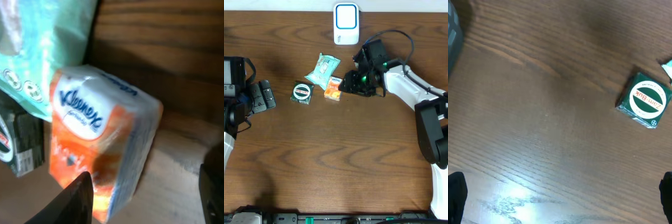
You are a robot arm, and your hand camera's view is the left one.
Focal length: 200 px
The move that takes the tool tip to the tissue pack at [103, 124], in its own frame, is 15 mm left, 31 mm up and 3 mm forward.
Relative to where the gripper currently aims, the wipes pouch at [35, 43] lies 51 mm left and 61 mm up.
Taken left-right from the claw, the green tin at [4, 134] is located 107 mm left.
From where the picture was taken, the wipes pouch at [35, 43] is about 98 mm away.
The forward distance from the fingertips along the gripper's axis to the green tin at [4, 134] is 63 mm.
